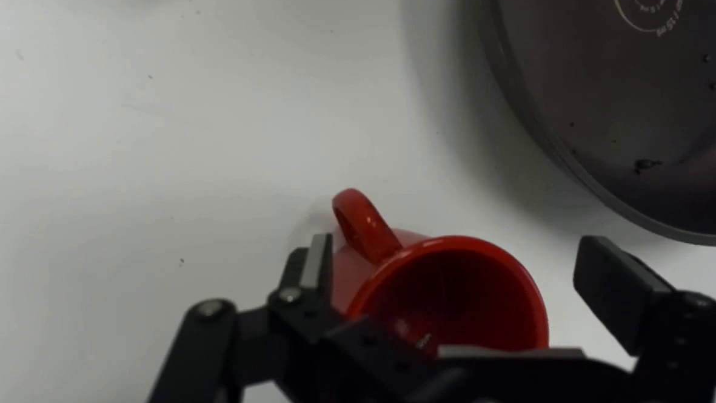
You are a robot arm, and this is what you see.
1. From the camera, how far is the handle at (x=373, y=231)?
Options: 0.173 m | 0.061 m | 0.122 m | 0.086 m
0.173 m
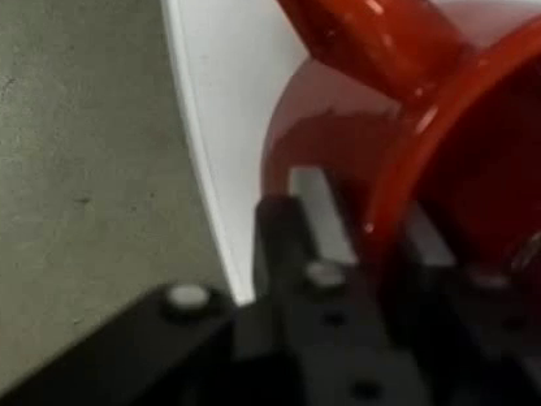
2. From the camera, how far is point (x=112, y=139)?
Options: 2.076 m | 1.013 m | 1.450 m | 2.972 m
1.013 m
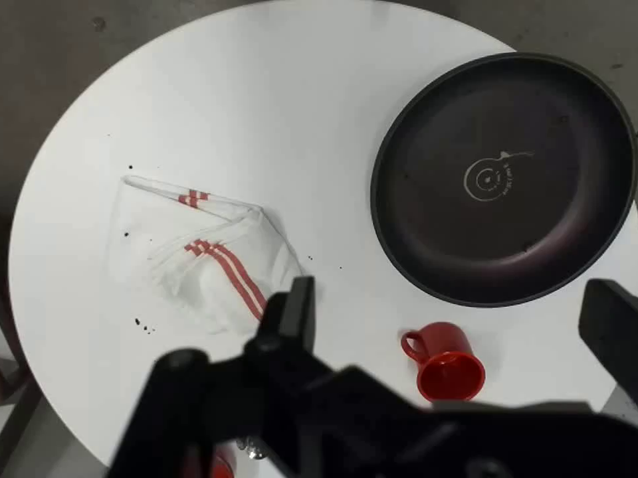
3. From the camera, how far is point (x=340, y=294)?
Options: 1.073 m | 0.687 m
0.687 m
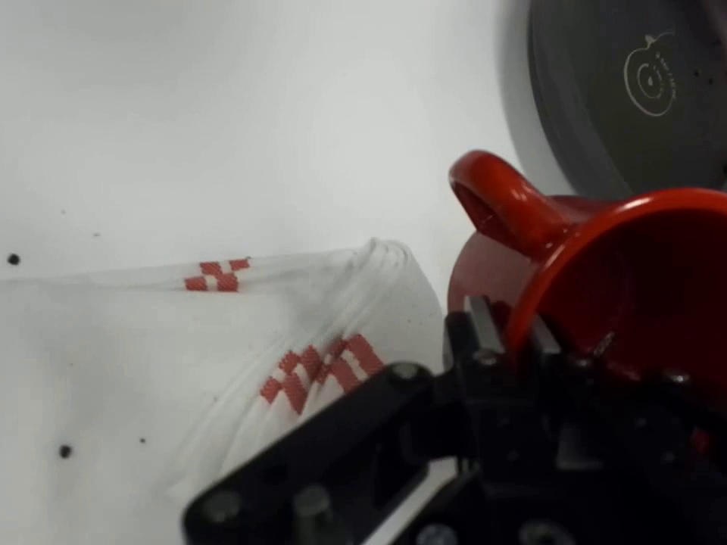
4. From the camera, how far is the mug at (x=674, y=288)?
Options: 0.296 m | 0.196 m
0.196 m
